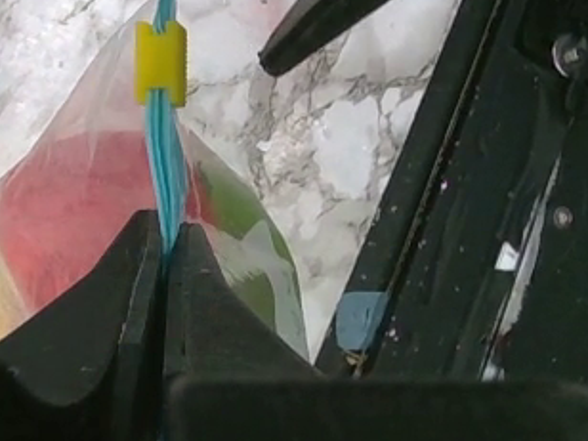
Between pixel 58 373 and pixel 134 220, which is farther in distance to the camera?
pixel 134 220

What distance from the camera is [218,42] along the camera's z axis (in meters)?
0.397

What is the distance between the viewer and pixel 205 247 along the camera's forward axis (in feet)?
0.412

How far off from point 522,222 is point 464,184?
0.041 metres

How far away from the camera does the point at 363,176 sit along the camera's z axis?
1.379 feet

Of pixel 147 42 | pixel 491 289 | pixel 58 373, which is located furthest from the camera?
pixel 491 289

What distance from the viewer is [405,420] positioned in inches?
1.36

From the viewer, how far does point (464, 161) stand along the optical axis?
0.443 m

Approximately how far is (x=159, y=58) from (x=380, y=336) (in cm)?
32.2

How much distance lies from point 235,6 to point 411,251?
167 millimetres

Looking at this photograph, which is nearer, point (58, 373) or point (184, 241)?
point (58, 373)

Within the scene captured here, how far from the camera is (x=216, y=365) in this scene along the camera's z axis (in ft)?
0.262

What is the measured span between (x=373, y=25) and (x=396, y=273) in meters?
0.141

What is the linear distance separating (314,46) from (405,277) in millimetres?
305

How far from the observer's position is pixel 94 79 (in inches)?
14.36

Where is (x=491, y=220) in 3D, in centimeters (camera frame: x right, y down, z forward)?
(11.1, -0.1, 44.5)

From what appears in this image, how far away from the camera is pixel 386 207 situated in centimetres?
42.9

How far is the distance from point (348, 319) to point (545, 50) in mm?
200

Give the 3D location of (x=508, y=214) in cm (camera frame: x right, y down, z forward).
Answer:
(12.2, -0.4, 44.9)

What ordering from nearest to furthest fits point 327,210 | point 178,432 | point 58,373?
point 178,432
point 58,373
point 327,210

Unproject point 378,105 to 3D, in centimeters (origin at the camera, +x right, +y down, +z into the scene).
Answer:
(4.7, -6.5, 42.7)

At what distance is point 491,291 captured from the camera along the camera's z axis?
1.450 feet

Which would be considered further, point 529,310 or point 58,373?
point 529,310
